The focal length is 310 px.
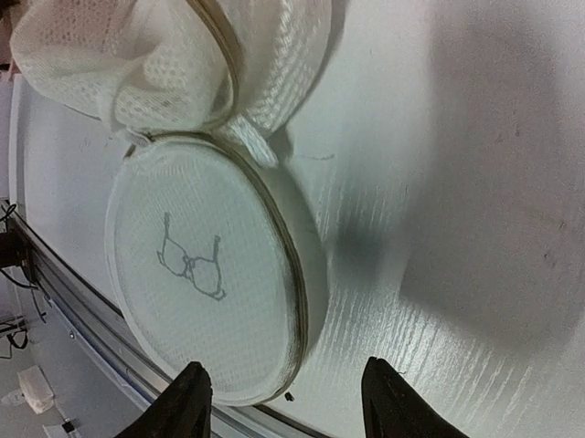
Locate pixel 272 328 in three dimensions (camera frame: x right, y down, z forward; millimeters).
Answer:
(-6, 48, 134)

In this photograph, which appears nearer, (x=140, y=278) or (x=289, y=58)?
(x=289, y=58)

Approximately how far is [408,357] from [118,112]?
164 millimetres

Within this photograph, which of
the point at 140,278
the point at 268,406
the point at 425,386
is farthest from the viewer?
the point at 140,278

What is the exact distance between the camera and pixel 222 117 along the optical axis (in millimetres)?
127

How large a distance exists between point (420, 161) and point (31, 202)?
53.4 centimetres

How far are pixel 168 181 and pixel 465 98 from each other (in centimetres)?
14.0

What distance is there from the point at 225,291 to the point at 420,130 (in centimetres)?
11.2

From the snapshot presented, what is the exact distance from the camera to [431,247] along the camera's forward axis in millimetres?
109

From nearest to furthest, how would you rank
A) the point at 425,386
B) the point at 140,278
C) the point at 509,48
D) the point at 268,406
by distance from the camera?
the point at 509,48 < the point at 425,386 < the point at 268,406 < the point at 140,278

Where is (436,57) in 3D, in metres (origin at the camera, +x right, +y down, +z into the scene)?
(0.056, -0.060, 0.097)

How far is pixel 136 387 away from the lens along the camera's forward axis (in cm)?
23.4

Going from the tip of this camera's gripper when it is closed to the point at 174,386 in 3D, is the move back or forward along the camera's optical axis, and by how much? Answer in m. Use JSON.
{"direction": "back", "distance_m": 0.019}

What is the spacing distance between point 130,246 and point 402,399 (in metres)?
0.178

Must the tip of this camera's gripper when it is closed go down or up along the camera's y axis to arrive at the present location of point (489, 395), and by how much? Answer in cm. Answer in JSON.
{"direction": "down", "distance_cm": 2.4}

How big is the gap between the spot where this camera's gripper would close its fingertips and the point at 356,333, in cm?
4.8

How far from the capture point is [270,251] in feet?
0.421

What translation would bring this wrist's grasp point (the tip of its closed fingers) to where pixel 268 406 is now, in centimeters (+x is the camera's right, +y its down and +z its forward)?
(-1.1, 6.2, 7.3)

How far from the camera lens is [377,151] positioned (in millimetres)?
116

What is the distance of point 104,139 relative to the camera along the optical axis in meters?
0.223

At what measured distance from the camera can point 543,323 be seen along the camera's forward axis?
8.7cm

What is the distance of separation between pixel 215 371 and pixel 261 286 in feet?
0.226

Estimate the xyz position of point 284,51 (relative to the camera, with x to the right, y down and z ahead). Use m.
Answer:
(-0.001, -0.066, 0.111)

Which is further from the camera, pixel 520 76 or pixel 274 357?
pixel 274 357

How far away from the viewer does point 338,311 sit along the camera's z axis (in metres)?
0.134

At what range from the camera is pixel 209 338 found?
0.159 meters

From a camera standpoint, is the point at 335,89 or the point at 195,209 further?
the point at 195,209
